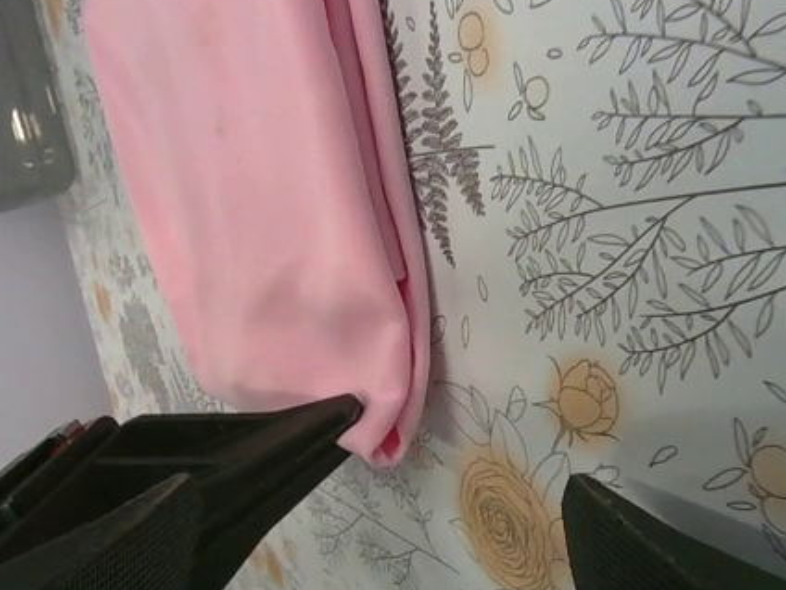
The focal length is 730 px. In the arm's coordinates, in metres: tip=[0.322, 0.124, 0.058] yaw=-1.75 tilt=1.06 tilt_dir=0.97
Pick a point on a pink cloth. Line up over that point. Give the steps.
Pink cloth: pixel (240, 52)
Going straight down, the gripper lands at: (554, 426)
Gap right in the image ≈ -0.116 m
Gap up in the image ≈ 0.074 m
Image right, in the arm's axes = (cos(yaw), sin(yaw)) = (cos(-1.75), sin(-1.75)) = (-0.178, -0.984)
Image up, in the arm's axes = (-sin(yaw), cos(yaw)) = (0.984, -0.178)
Move = gap right × image right + gap up × image up = -0.116 × (-0.178, -0.984) + 0.074 × (0.984, -0.178) = (0.093, 0.101) m
Target = tip + move = (0.322, 0.124) + (0.093, 0.101) = (0.415, 0.225) m
Length of the move = √(0.093² + 0.101²) = 0.137 m
Already lined up (within 0.02 m)? 0.137 ≥ 0.02, so no
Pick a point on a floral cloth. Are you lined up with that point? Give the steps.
Floral cloth: pixel (692, 154)
Going straight down, the gripper lands at: (554, 426)
Gap right in the image ≈ 0.024 m
Gap up in the image ≈ 0.065 m
Image right, in the arm's axes = (cos(yaw), sin(yaw)) = (cos(-1.75), sin(-1.75)) = (-0.178, -0.984)
Image up, in the arm's axes = (-sin(yaw), cos(yaw)) = (0.984, -0.178)
Move = gap right × image right + gap up × image up = 0.024 × (-0.178, -0.984) + 0.065 × (0.984, -0.178) = (0.060, -0.035) m
Target = tip + move = (0.322, 0.124) + (0.060, -0.035) = (0.382, 0.089) m
Length of the move = √(0.060² + (-0.035)²) = 0.069 m
Lined up (within 0.02 m)? 0.069 ≥ 0.02, so no
